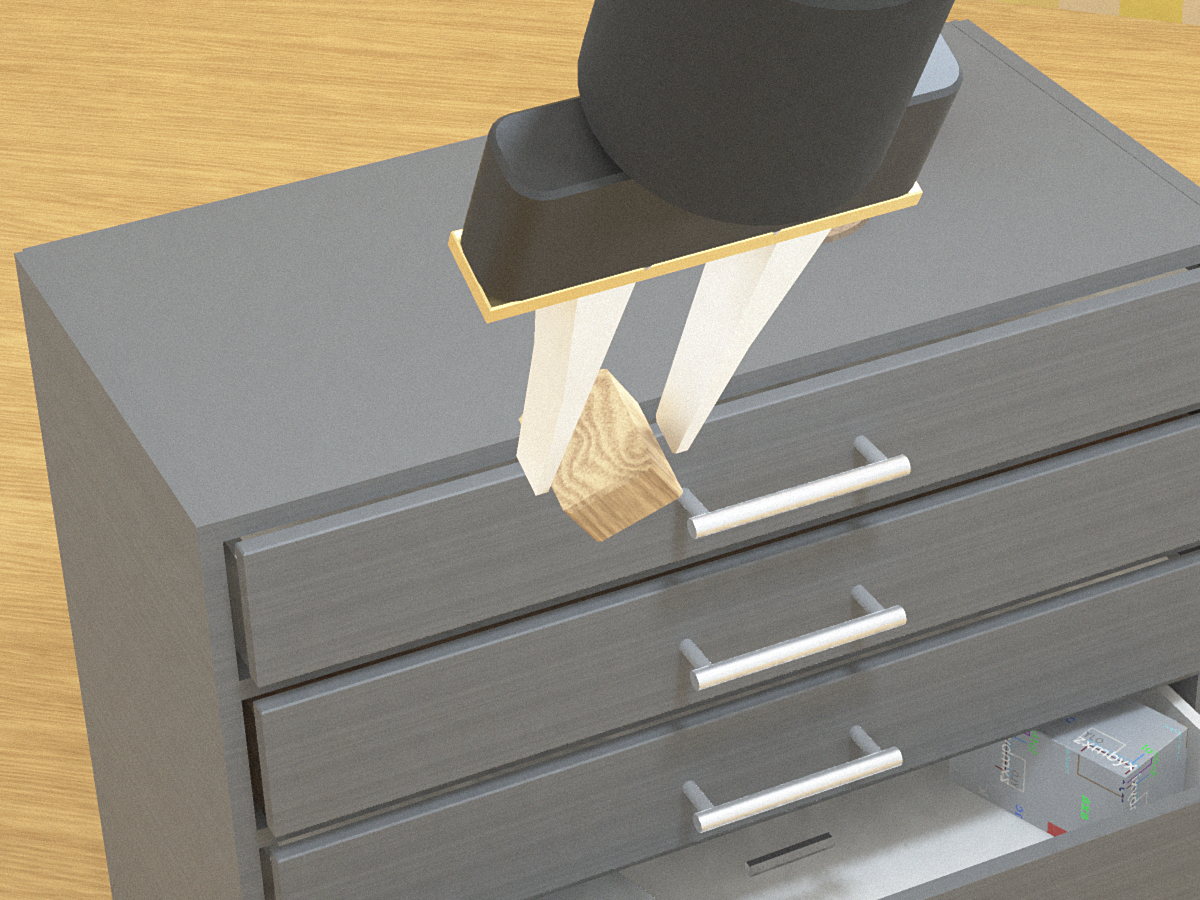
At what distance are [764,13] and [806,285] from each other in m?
1.069

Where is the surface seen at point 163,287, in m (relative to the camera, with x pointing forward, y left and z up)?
(1.704, 0.237, 0.088)

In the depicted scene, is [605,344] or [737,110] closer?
[737,110]

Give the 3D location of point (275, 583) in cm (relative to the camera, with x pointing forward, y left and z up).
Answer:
(153.0, 15.8, -6.5)

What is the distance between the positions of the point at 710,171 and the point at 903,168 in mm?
85

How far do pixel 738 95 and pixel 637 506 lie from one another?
20.4cm

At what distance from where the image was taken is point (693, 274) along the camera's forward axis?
169.8cm

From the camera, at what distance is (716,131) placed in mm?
651

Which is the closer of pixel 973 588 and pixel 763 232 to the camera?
pixel 763 232

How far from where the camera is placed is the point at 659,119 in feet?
2.156

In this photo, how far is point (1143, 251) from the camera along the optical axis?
5.589 feet

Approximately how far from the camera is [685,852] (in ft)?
6.182

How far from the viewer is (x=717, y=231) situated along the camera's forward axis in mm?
720

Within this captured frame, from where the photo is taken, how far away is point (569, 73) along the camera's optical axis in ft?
9.909

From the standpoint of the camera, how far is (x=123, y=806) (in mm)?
1877

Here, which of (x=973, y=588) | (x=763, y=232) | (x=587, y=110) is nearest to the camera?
(x=587, y=110)

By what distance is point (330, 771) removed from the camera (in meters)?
1.604

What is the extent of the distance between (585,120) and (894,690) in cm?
110.3

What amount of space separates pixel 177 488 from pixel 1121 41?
1.715 metres

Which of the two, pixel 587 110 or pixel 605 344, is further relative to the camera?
pixel 605 344

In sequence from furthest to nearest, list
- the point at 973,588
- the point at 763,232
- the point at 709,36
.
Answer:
the point at 973,588 > the point at 763,232 > the point at 709,36

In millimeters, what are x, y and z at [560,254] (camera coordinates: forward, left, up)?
(697, 9, 43)

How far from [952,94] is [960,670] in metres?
1.086
